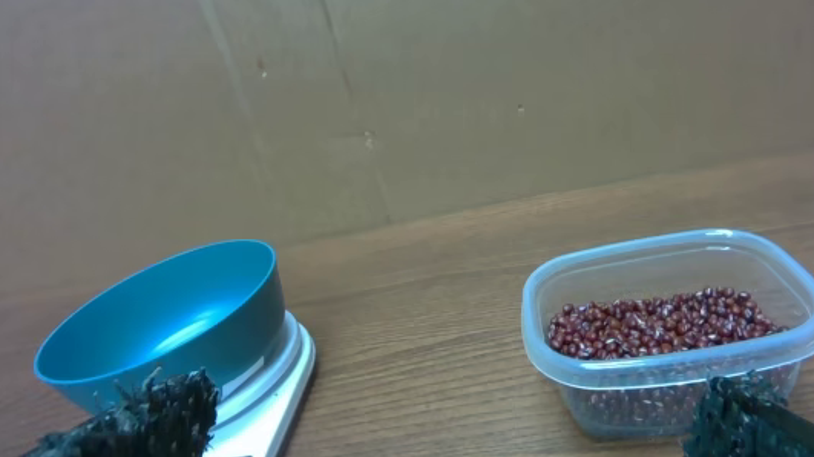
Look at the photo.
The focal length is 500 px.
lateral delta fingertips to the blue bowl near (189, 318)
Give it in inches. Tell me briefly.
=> 9.4 in to the left or so.
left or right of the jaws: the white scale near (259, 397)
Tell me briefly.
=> My answer: left.
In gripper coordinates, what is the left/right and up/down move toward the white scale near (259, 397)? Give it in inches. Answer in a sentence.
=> It's 5.7 in to the left and 7.6 in down in the gripper's frame.
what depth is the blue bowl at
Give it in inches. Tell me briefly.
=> 17.1 in, roughly.
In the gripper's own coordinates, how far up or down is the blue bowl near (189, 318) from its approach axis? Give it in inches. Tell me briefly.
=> The gripper should go 7.4 in down.
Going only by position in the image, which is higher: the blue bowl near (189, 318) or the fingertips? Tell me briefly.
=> In the image, the blue bowl near (189, 318) appears higher than the fingertips.
